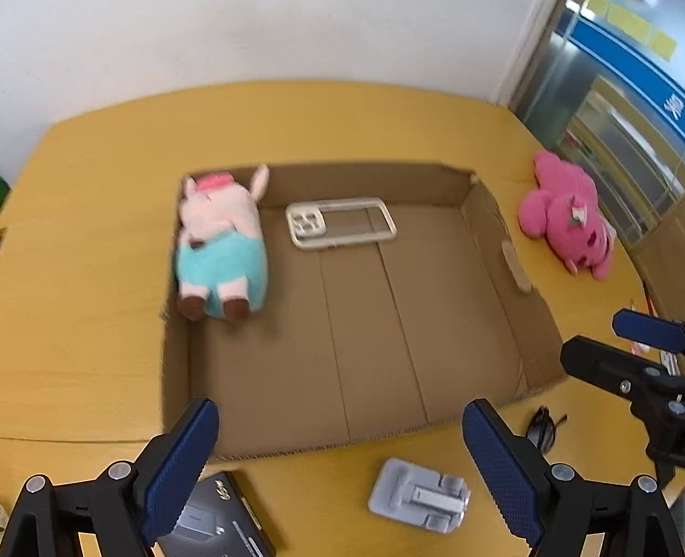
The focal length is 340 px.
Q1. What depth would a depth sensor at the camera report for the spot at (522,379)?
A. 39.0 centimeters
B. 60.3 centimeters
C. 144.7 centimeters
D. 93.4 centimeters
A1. A. 39.0 centimeters

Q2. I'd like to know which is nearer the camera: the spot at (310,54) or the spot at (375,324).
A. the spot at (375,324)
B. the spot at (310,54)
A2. A. the spot at (375,324)

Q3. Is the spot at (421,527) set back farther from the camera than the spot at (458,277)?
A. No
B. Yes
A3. A. No

